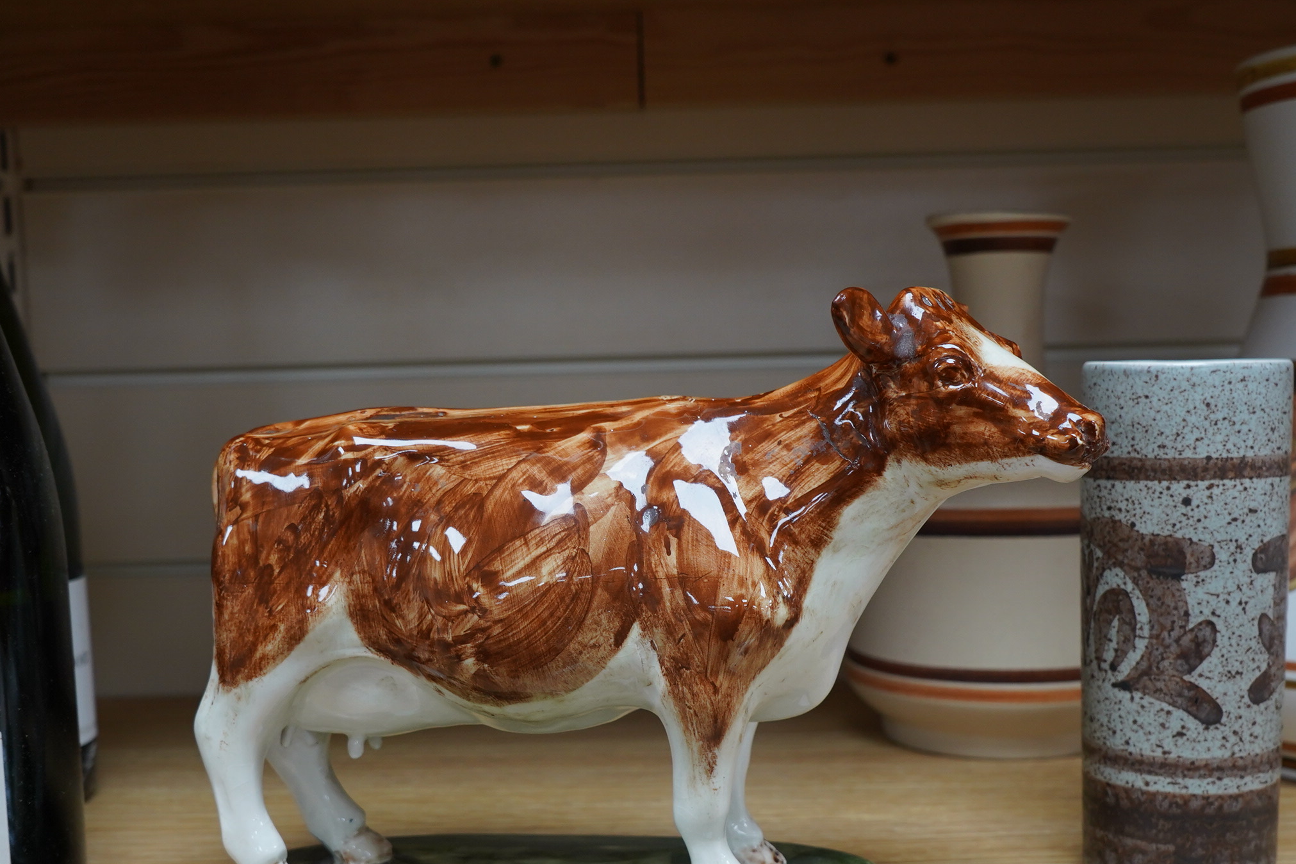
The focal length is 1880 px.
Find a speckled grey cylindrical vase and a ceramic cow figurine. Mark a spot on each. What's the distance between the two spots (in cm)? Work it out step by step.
Speckled grey cylindrical vase: at (1184, 627), depth ≈ 51.3 cm
Ceramic cow figurine: at (596, 567), depth ≈ 47.5 cm
Gap in the image plane ≈ 16.1 cm
Depth gap = 51.3 − 47.5 = 3.8 cm
Distance = √(gap in the image plane² + depth gap²) = √(16.1² + 3.8²) = 16.5 cm
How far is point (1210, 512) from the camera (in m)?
0.508
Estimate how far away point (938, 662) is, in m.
0.653
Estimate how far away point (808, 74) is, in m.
0.739
